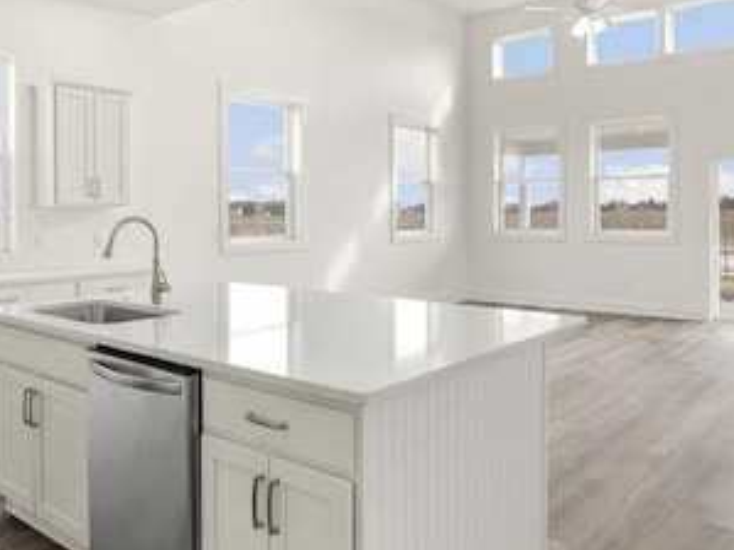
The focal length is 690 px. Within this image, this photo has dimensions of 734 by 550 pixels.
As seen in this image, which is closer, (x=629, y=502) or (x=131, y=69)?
(x=629, y=502)

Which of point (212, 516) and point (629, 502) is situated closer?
point (212, 516)

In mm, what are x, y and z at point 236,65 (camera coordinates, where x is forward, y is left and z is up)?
(6423, 1221, 1996)

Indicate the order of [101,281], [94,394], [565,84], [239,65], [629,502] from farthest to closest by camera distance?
[565,84]
[239,65]
[101,281]
[629,502]
[94,394]

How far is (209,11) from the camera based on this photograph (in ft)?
20.2

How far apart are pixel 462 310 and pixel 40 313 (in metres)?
1.74

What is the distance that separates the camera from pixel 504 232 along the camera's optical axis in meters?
9.21

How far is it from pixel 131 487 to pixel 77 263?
3.55m

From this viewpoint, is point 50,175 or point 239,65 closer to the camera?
point 50,175

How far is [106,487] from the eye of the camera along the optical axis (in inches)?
91.6

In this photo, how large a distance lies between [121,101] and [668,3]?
606 cm

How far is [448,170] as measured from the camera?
9120 millimetres

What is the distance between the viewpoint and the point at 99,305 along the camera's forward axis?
3006 millimetres

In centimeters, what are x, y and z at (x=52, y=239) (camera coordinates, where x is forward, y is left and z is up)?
(524, 236, 28)

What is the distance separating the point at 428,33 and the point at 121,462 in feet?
24.8

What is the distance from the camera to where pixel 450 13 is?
354 inches

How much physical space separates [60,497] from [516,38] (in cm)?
805

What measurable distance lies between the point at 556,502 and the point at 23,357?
230cm

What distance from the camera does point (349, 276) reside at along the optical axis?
7.63 metres

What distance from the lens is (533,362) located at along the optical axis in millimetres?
2250

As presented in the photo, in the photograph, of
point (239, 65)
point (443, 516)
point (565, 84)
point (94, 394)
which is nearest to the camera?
point (443, 516)

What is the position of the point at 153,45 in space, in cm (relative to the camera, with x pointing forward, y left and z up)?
(577, 180, 196)

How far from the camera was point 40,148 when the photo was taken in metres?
5.00
